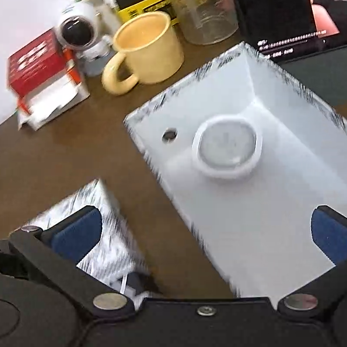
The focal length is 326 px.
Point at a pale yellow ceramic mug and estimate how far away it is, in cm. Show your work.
Location: (146, 53)
Edge pixels: (108, 61), (177, 38)
Apparent span = √((177 - 108)² + (61 - 38)²) = 73 px
Real span ≈ 11.0 cm
Distance from the camera = focal length · real span / apparent span = 326 · 11.0 / 73 = 49.1 cm
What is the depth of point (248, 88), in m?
0.40
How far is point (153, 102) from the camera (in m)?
0.33
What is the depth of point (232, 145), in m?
0.36
